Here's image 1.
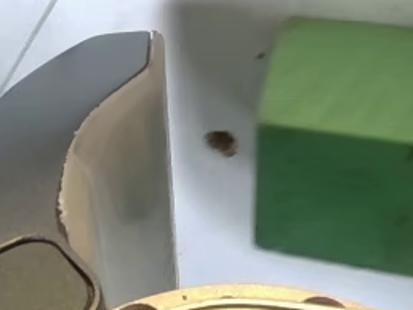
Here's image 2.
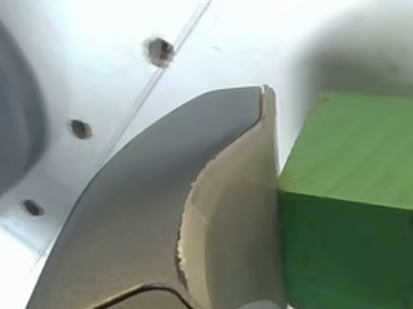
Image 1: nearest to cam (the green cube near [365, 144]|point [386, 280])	The green cube near [365, 144]
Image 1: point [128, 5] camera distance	15.9 cm
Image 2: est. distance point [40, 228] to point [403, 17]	18.1 cm
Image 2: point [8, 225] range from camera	27.6 cm
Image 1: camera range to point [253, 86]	16.8 cm
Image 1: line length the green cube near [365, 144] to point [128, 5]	7.3 cm
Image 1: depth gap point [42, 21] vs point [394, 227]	3.4 cm
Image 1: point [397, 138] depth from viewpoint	11.9 cm
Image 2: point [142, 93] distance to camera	19.8 cm
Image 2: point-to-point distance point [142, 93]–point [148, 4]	3.2 cm
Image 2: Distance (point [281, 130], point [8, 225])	14.8 cm
